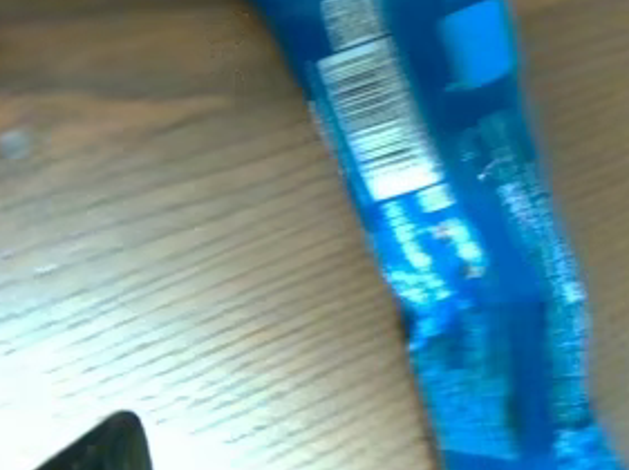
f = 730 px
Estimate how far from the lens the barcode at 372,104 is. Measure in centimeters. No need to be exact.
About 17 centimeters from the camera.

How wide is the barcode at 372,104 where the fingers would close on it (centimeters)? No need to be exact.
I'd put it at 2 centimeters.

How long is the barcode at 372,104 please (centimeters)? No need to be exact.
Probably 4 centimeters.

